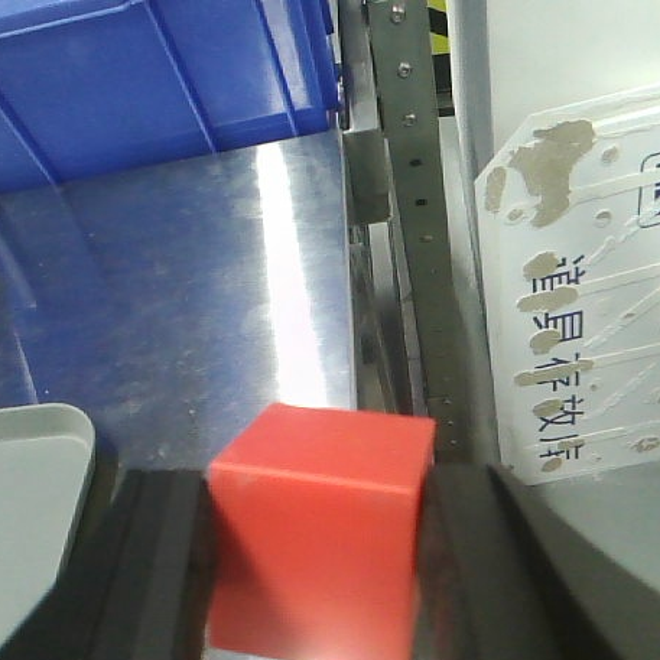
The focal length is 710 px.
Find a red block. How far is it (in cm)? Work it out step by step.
Pixel: (318, 548)
Edges: (217, 530), (417, 550)
Size in pixels = sqrt((417 - 217)^2 + (550 - 530)^2) = 201 px
True size: about 3.1 cm
Depth = focal length * true size / size in pixels = 710 * 3.1 / 201 = 11.0 cm
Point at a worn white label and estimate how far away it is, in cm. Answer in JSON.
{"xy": [610, 276], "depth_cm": 83.4}
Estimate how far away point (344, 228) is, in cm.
42.9
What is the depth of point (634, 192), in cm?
75.8
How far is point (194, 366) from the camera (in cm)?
37.9
